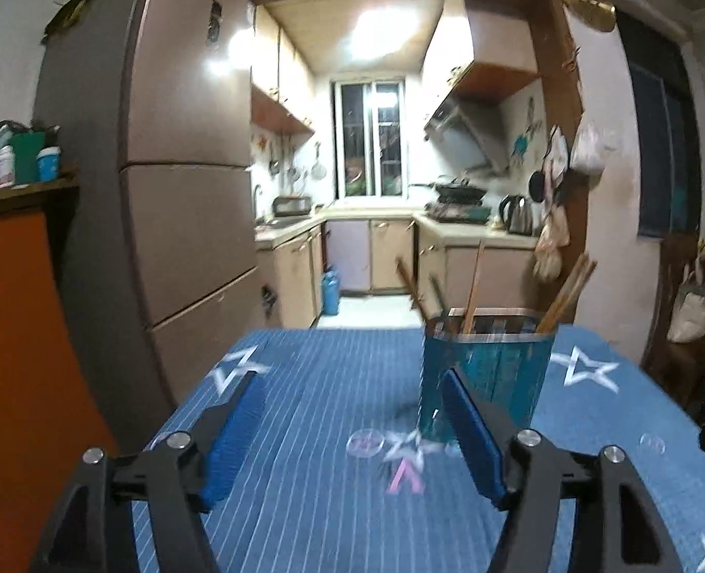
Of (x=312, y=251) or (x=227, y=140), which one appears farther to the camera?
(x=312, y=251)

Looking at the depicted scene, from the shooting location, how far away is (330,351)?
57.2 cm

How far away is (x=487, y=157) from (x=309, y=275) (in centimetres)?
145.9

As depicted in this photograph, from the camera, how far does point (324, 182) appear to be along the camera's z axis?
3227 mm

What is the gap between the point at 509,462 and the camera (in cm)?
6.6

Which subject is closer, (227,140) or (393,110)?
(227,140)

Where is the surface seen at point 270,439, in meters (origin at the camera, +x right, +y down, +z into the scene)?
(-0.101, 0.186, 0.351)

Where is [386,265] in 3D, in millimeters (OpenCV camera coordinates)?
(317, -193, 2950)

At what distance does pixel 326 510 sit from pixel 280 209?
291.3 centimetres

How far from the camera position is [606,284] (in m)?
1.122

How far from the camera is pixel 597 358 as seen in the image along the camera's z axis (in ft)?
1.508

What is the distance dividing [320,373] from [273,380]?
0.251ft

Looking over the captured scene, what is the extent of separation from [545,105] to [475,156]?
96.1cm

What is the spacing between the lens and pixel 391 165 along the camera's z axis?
10.705 ft

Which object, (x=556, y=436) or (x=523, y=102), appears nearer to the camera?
(x=556, y=436)

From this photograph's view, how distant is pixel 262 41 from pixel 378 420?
2056mm

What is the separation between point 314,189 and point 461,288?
2228 mm

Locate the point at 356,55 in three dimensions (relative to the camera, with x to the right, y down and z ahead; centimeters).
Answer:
(3.0, -218.0, 243.9)

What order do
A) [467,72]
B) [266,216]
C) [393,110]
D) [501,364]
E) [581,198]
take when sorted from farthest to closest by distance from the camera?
1. [393,110]
2. [266,216]
3. [467,72]
4. [581,198]
5. [501,364]

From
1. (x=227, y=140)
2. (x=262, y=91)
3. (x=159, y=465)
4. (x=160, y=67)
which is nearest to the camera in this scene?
(x=159, y=465)

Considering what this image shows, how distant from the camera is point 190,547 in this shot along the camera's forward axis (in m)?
0.039

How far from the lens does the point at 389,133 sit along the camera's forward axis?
3.156 meters

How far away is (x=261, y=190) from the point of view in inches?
104.53
